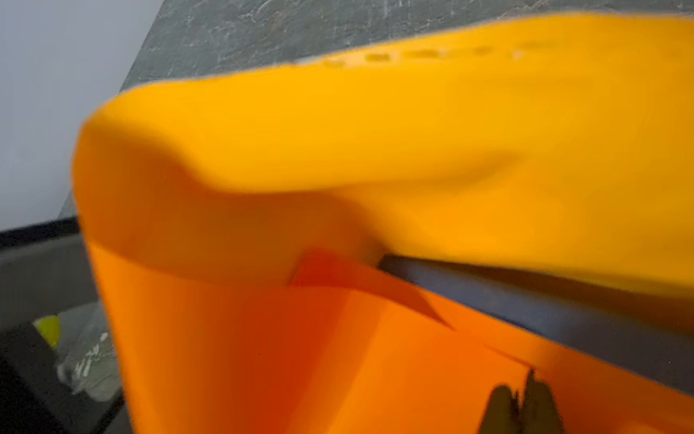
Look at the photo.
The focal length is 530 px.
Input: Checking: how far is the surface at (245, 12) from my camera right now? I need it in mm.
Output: Approximately 515 mm.
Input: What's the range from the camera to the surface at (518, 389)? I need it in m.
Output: It's 0.096 m away.
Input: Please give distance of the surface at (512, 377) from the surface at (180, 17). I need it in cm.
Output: About 58.3 cm, straight-line.
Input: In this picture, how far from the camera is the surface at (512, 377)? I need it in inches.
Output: I'd say 3.8 in.
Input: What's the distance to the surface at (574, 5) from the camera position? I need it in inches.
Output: Estimated at 10.4 in.
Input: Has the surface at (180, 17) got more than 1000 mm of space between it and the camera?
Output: No
